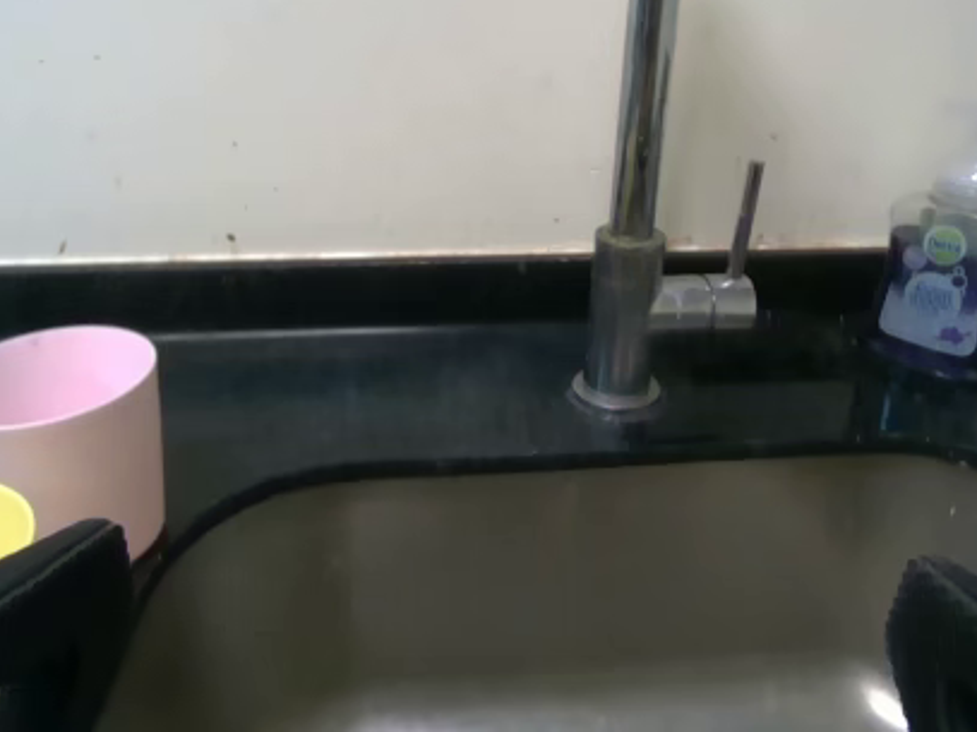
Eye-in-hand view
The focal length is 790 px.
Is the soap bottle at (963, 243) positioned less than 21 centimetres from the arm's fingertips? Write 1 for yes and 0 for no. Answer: 0
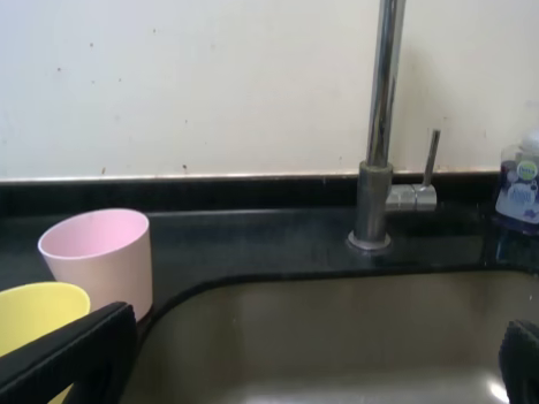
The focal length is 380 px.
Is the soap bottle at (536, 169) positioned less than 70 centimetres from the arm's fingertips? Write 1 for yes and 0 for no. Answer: 1
